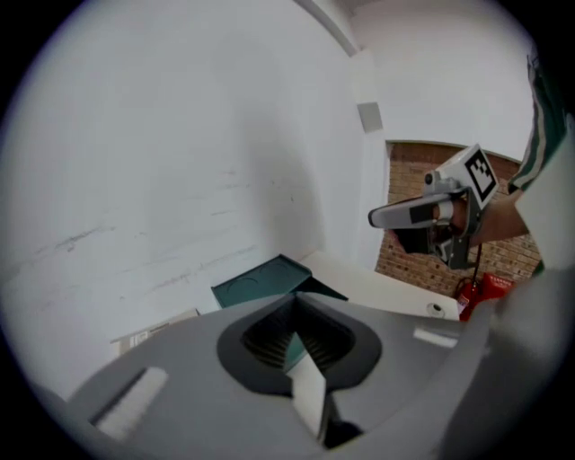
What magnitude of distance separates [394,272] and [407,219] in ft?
4.52

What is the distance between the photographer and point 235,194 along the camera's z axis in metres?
0.31

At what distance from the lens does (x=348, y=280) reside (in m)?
0.43

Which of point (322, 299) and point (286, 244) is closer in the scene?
point (322, 299)

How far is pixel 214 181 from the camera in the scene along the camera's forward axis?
0.26 m

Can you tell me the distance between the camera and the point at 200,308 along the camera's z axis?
0.939 ft

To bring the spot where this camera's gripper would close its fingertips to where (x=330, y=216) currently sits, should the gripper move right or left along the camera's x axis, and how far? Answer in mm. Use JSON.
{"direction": "right", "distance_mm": 200}

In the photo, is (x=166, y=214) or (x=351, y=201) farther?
(x=351, y=201)

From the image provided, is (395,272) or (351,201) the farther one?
(395,272)

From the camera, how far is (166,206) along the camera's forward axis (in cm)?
20.5

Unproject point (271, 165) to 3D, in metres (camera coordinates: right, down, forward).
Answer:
(-0.047, -0.180, 0.362)

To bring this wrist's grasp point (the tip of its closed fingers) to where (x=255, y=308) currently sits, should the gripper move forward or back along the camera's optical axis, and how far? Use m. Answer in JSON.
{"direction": "back", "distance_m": 0.032}

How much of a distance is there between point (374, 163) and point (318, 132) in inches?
25.83

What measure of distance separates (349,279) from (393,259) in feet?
3.34

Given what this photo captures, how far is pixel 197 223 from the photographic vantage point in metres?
0.26

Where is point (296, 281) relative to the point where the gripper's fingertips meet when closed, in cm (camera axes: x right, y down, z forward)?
(1.5, 8.7, 23.7)

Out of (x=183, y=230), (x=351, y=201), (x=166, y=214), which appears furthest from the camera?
(x=351, y=201)

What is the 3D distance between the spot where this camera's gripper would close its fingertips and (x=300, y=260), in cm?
44.6

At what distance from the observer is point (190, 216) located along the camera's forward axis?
0.24 m

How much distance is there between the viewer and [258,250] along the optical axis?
389 mm

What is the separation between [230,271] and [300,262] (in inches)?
11.38

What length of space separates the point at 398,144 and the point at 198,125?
52.67 inches

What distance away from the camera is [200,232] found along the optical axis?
10.44 inches

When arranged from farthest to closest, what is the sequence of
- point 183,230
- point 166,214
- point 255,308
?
point 183,230
point 166,214
point 255,308

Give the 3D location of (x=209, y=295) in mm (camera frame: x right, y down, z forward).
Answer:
(-202, 171, 300)

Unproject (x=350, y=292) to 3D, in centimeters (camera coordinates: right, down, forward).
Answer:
(19.4, 19.8, 37.8)

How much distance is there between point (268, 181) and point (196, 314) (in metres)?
0.40
